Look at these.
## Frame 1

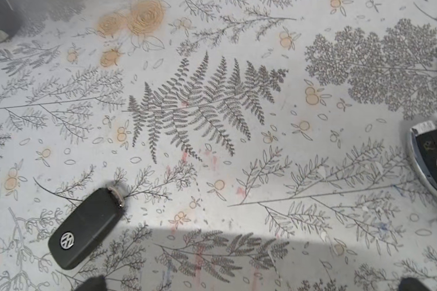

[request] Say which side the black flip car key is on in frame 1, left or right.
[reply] Left.
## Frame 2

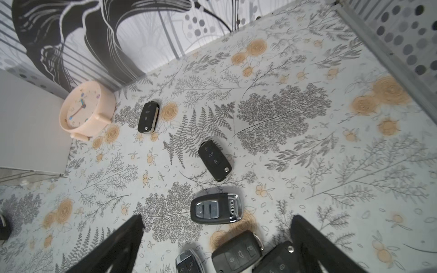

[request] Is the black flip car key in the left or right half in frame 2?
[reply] Left.
